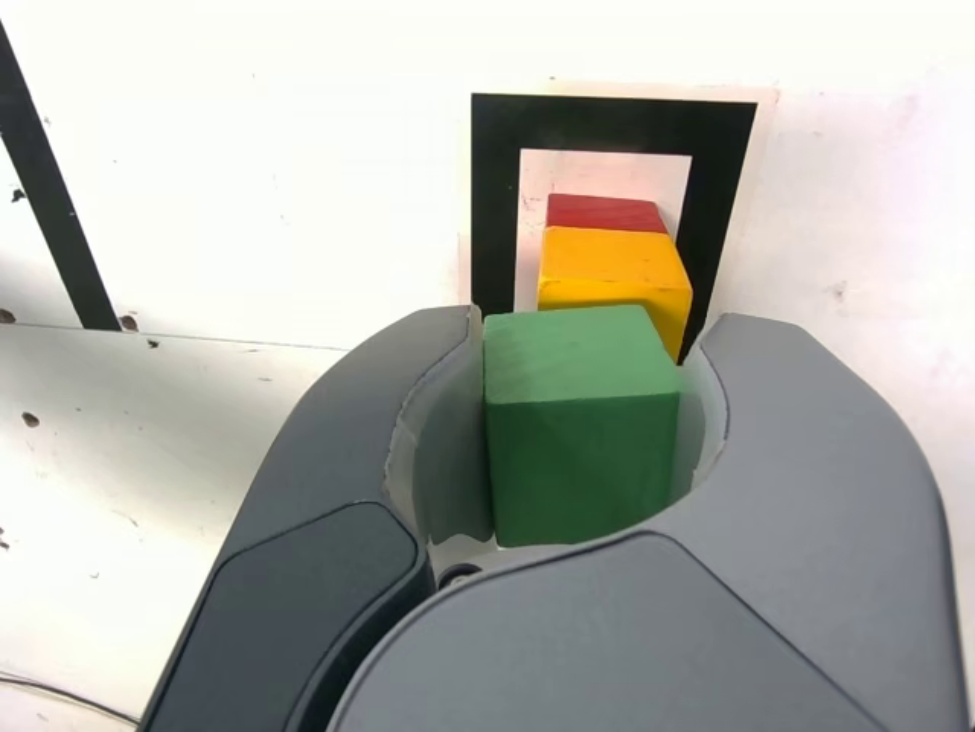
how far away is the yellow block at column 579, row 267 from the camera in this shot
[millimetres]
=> 162 mm
